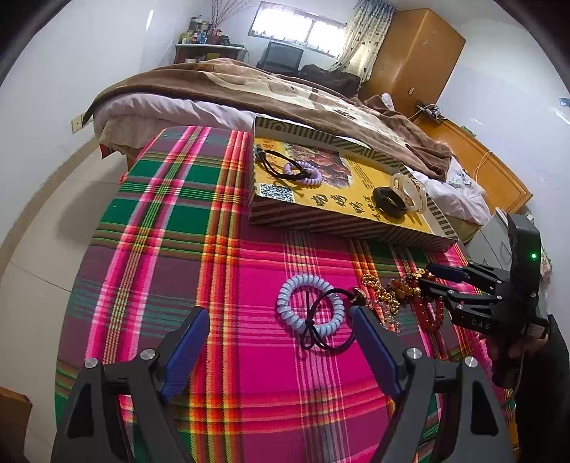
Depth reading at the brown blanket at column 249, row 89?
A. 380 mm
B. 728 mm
B.
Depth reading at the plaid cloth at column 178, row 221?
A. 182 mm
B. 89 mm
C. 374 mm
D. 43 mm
A.
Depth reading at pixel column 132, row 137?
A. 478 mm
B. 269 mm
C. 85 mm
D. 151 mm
A.
